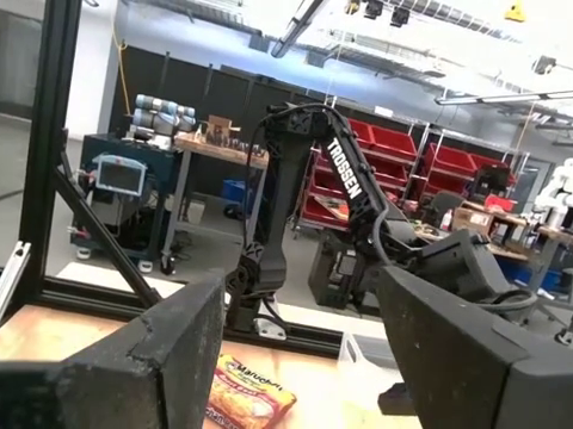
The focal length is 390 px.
Is 20 cm more than the distance from the fingertips to the orange-yellow Maruchan packet? (yes/no)

No

